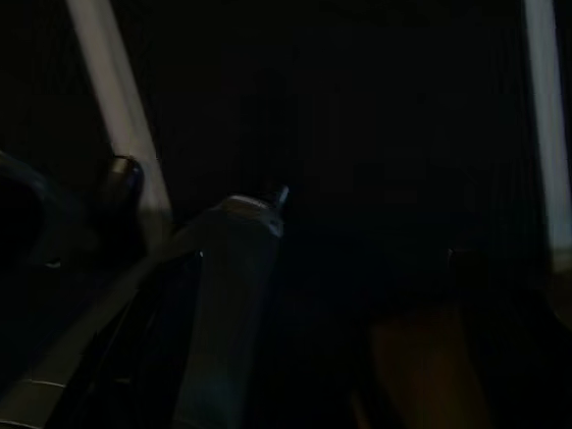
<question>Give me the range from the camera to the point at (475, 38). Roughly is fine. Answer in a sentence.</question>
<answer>The camera is 596 millimeters from the point at (475, 38).</answer>
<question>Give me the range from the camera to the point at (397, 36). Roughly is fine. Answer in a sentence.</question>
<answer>The camera is 584 millimeters from the point at (397, 36).</answer>
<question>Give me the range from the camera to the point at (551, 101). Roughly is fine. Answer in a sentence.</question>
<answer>The camera is 619 millimeters from the point at (551, 101).</answer>
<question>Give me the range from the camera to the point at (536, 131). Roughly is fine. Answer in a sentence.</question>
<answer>The camera is 627 millimeters from the point at (536, 131).</answer>
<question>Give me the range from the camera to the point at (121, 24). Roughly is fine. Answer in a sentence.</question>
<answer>The camera is 570 millimeters from the point at (121, 24).</answer>
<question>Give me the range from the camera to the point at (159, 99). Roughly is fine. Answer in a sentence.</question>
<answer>The camera is 586 millimeters from the point at (159, 99).</answer>
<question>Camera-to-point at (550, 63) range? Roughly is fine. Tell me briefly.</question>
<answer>Depth: 608 millimeters.</answer>
